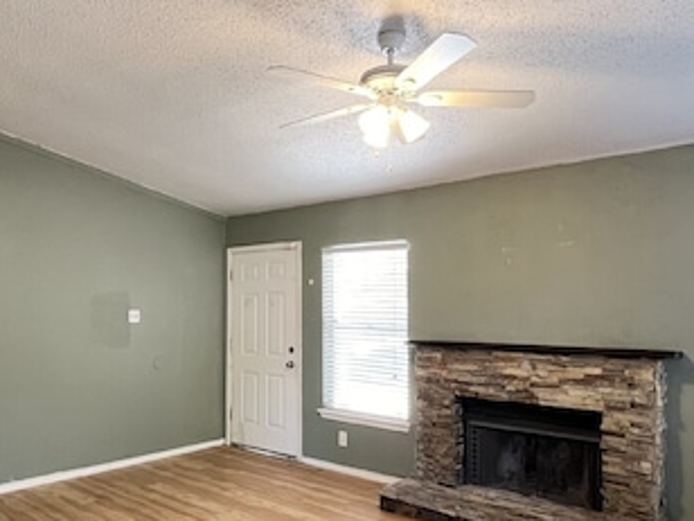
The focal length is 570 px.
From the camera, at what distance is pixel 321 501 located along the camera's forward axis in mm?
4188

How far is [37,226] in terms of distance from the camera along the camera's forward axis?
443 centimetres

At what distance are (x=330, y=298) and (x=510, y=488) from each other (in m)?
2.17

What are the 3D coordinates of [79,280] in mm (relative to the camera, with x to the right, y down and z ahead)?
(-2350, 184, 4693)

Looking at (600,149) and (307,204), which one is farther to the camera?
(307,204)

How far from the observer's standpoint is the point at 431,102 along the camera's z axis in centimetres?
253

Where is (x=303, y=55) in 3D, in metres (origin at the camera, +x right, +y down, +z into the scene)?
(-0.25, -0.99, 2.89)

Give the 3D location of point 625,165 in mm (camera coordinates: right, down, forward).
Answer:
(1708, -571, 3959)

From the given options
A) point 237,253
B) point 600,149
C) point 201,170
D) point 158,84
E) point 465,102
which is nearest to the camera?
point 465,102

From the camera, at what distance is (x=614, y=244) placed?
3951 mm

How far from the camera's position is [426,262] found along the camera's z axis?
15.5ft

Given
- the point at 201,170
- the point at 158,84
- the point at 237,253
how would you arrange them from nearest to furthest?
1. the point at 158,84
2. the point at 201,170
3. the point at 237,253

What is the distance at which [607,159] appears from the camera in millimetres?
4023

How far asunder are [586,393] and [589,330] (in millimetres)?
431

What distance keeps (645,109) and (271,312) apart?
3.52 metres

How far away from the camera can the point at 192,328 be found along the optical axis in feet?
18.6

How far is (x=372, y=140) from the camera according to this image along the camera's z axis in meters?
2.66

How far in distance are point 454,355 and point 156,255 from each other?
2919mm

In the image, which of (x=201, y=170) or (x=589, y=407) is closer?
(x=589, y=407)

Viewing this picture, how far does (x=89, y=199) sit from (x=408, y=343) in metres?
3.02

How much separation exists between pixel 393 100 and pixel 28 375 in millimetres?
3657

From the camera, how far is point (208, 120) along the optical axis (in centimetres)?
374

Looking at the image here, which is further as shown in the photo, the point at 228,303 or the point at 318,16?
the point at 228,303
